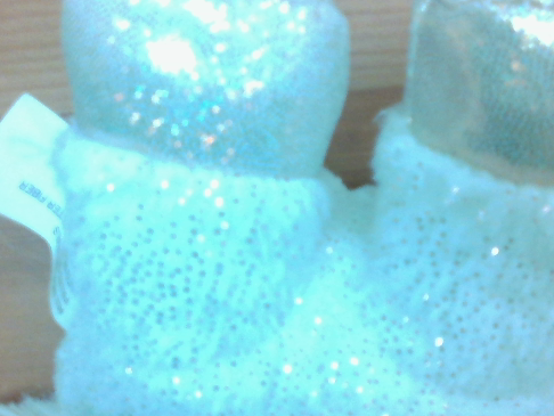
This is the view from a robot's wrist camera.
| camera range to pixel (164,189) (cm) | 9.5 |
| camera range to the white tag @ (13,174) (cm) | 14.0 |
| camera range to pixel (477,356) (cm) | 10.2 |
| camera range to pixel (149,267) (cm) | 9.9 |
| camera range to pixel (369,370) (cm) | 10.6 |
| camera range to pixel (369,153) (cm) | 17.3 |
